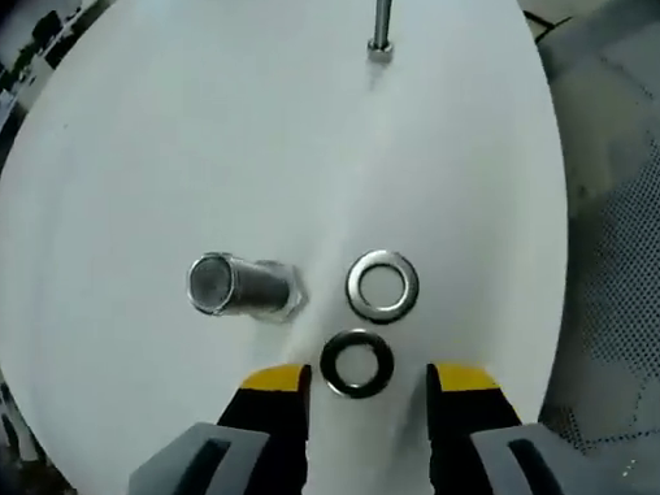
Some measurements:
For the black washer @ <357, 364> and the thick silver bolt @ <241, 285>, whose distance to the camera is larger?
the black washer
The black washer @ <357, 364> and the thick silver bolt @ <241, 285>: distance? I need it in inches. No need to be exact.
3 in
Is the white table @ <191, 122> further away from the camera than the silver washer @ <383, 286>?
yes
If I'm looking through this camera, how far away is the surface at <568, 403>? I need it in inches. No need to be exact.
4 in
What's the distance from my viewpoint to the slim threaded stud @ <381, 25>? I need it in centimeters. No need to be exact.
14 cm
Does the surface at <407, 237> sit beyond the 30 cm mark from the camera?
no
